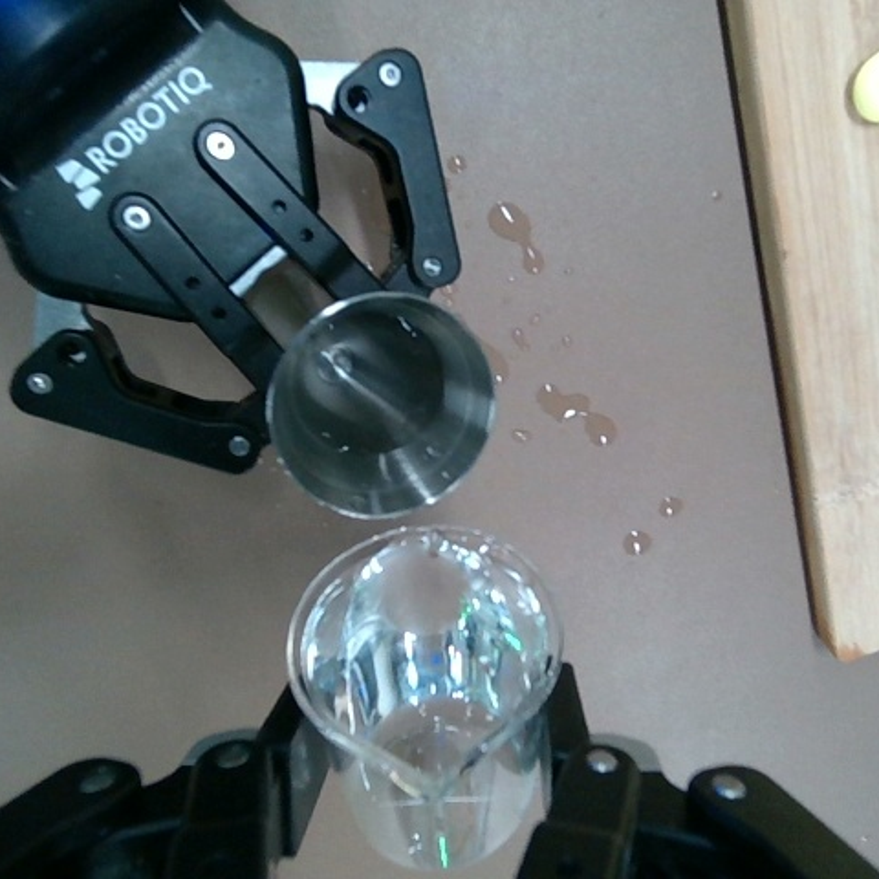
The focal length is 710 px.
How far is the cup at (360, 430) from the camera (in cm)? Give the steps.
Physical size ≈ 4.6 cm
Edge pixels: (312, 493), (450, 315)
Size in the image = √((450 - 312)² + (493 - 315)²) = 225 px
Depth = focal length × physical size / size in the image = 710 × 4.6 / 225 = 14.5 cm
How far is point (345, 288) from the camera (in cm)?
17.1
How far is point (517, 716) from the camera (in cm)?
13.6
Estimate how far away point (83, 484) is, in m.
0.275
